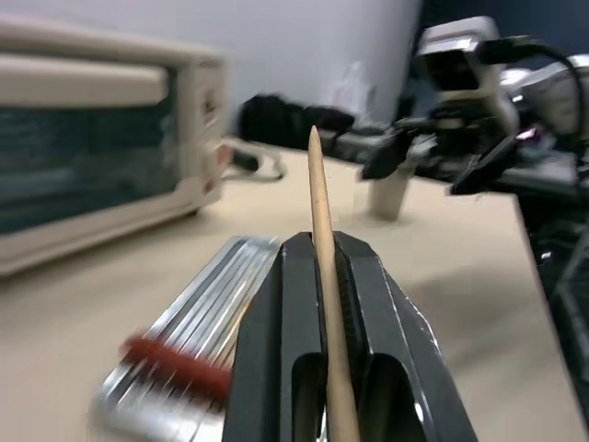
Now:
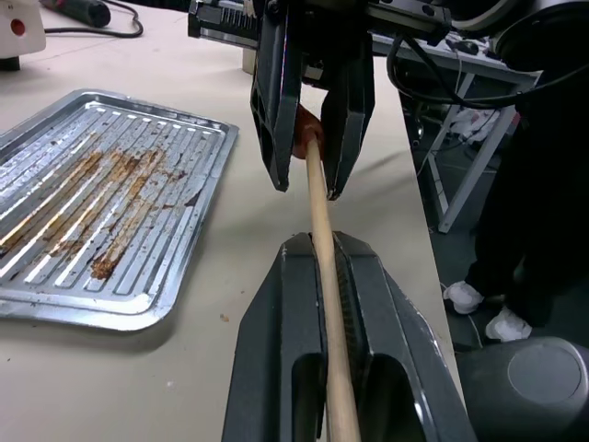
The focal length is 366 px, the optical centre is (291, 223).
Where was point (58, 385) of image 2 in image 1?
out of view
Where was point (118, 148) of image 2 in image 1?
hidden
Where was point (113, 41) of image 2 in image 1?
[262, 185]
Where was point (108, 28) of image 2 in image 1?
[258, 173]
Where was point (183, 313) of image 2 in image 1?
out of view
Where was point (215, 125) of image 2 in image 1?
hidden
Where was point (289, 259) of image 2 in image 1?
on the gripper
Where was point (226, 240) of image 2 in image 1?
hidden
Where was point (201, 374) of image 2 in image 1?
out of view
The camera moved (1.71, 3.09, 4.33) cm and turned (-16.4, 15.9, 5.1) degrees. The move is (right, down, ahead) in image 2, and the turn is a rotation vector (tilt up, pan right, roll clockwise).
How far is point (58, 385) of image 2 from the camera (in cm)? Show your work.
Same point in image 1: out of view, so can't triangulate
Depth ~ 12.6 cm
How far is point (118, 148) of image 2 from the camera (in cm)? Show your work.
Same point in image 1: hidden, so can't triangulate
Depth ~ 25.8 cm
